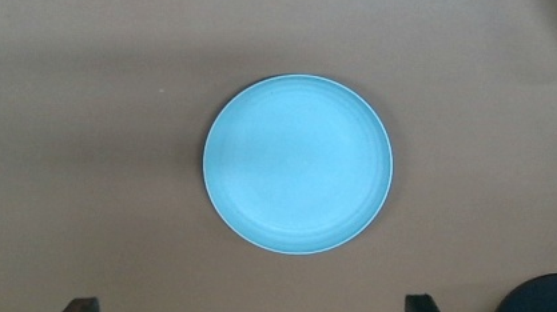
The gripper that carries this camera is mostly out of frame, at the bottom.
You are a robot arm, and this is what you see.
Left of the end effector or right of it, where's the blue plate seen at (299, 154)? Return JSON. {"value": "right"}
